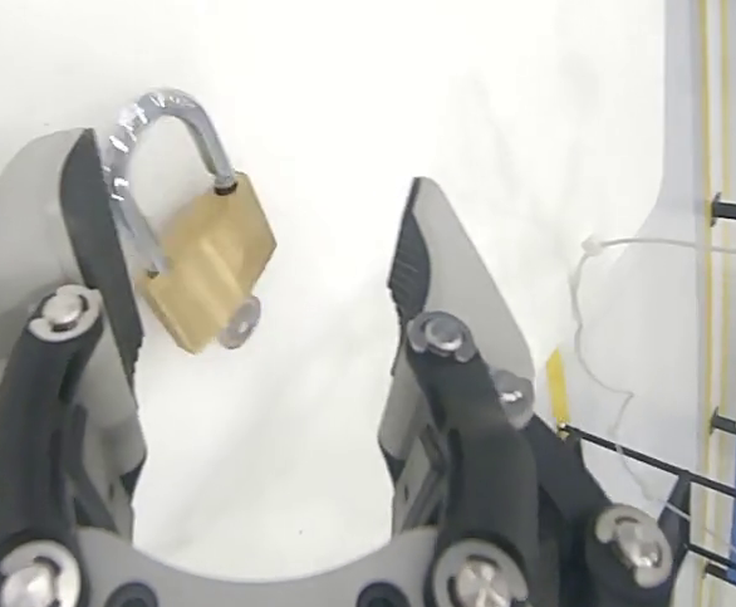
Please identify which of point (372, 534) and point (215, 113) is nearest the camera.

Point (215, 113)

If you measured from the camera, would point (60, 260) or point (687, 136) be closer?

Point (60, 260)

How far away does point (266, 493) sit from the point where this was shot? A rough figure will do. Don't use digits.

Twenty-five centimetres

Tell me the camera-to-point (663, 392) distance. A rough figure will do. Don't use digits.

Three hundred twenty-one centimetres

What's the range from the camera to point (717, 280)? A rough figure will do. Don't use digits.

Three hundred forty-six centimetres

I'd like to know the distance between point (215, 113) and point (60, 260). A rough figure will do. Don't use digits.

Eleven centimetres

